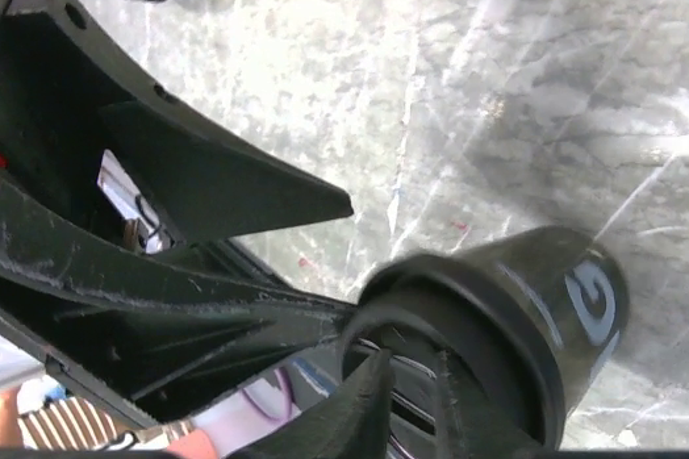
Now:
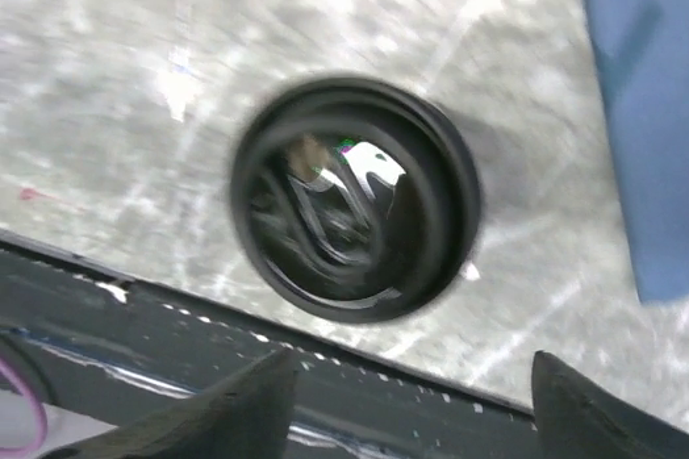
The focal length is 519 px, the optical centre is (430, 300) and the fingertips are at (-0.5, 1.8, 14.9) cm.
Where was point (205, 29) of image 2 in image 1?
[415, 163]
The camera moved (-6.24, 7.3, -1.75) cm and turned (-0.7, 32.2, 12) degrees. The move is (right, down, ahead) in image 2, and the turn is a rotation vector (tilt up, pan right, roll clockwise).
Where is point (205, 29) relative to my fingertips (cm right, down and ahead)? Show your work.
Same point in image 1: (415, 163)
Lens distortion: small
Without the rotation = (415, 163) rotated by (0.7, -32.2, -12) degrees = (44, 168)
Disparity in x = 44 − 205 = -161 px
Pixels from centre = 44 − 430 = -386 px
Depth = (focal length × move right − pixels from centre × move ahead) / disparity = (519 × (-6.24) − (-386) × (-1.75)) / (-161) = (-3238.56 − 675.5) / (-161) = -3914.06 / (-161) = 24.3 cm
Right of the camera ≈ -10.7 cm
Down from the camera ≈ -12.9 cm
From the fingertips = (right, down, depth) − fingertips = (-10.7, -12.9, 24.3) − (-0.5, 1.8, 14.9) = (-10.2, -14.7, 9.4) cm
Between the fingers? no
